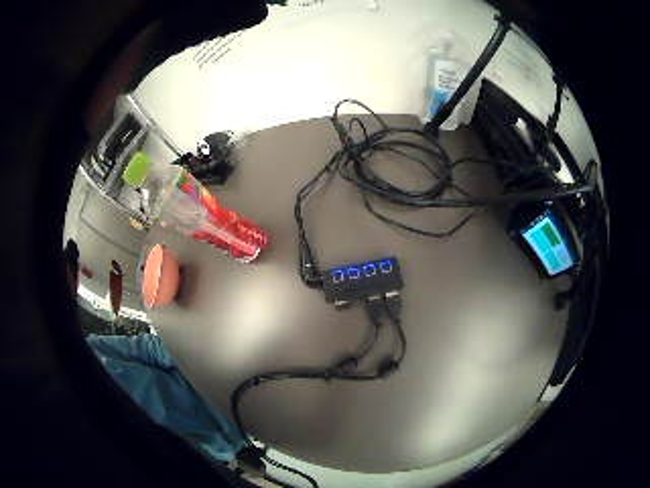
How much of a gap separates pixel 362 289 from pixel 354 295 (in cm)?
1.1

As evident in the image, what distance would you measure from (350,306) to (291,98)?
49.0 cm

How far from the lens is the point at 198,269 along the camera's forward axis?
0.255 meters

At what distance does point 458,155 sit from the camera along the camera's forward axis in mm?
208

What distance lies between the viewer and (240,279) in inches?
8.79

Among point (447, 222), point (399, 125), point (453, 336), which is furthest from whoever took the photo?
point (399, 125)

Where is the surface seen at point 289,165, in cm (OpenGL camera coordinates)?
(-8.5, 14.6, -30.1)

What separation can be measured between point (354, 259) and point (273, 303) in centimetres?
12.9

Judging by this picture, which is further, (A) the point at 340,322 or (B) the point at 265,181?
(B) the point at 265,181

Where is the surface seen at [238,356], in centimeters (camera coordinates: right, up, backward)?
(-14.1, -18.8, -17.1)

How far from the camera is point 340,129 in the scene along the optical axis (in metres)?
0.234

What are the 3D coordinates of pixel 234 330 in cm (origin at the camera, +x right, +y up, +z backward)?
(-15.0, -15.1, -19.1)

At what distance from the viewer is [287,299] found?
0.632 ft

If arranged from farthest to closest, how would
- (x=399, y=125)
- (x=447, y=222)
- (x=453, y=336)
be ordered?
(x=399, y=125) → (x=447, y=222) → (x=453, y=336)

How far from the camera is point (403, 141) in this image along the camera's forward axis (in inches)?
9.45

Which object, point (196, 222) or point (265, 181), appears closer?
point (196, 222)

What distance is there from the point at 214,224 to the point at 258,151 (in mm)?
307

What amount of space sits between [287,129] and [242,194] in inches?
9.38

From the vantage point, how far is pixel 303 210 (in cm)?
24.2

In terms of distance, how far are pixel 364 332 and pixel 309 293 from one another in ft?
0.273

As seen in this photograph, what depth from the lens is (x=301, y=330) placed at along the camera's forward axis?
171 mm

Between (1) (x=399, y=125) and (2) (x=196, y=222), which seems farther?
(1) (x=399, y=125)

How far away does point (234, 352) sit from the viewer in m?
0.175
